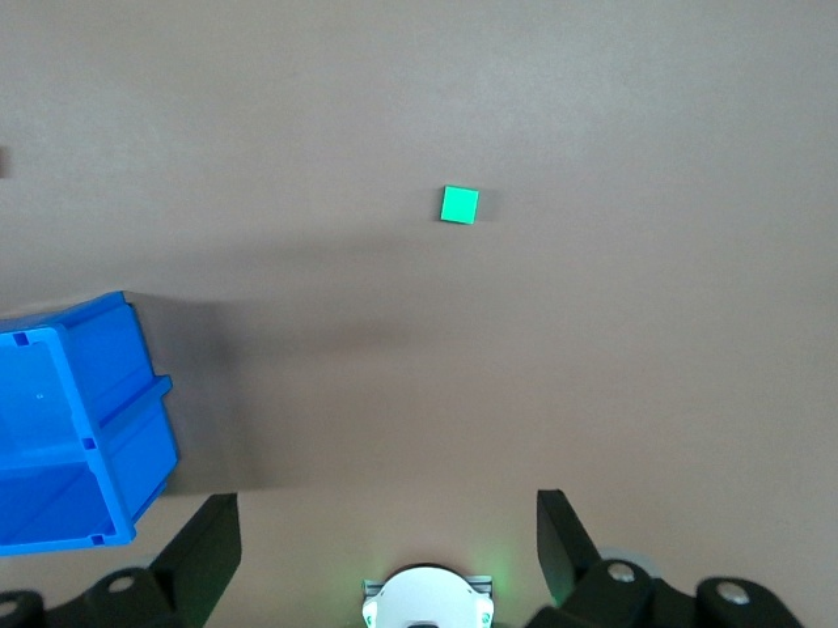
> What's the range from the camera to the green cube located at <458, 199>?
A: 136cm
B: 85cm
C: 34cm
D: 54cm
D
> how wide the green cube located at <458, 199> is?
A: 8cm
B: 4cm
B
> How far away does the large blue plastic bin located at <88, 454> sit from the point where this was shot?
A: 25cm
B: 51cm
B
> how far the large blue plastic bin located at <88, 454> from the green cube located at <458, 199>
A: 46cm
B: 24cm
A
